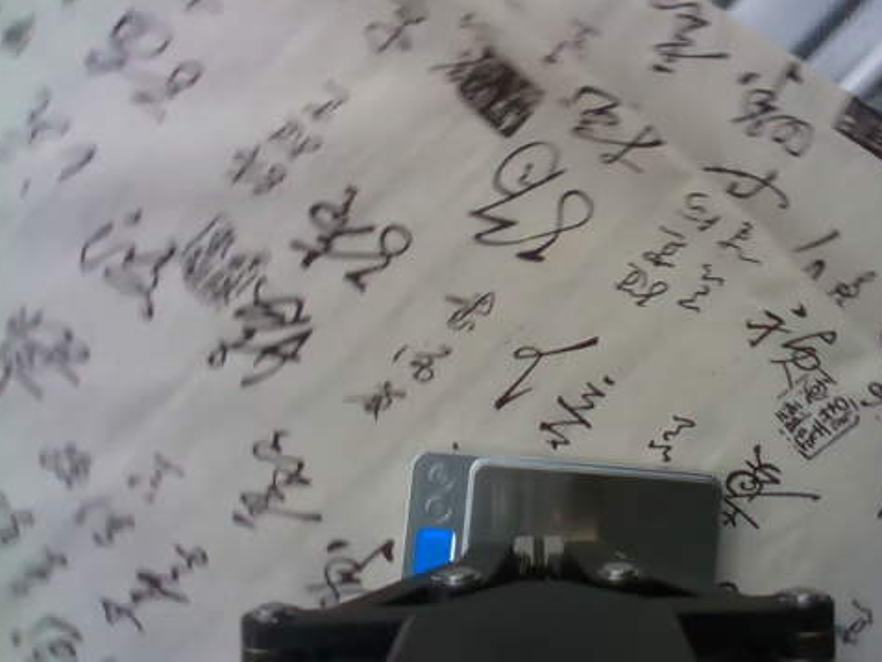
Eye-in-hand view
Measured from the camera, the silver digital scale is 336 millimeters away.
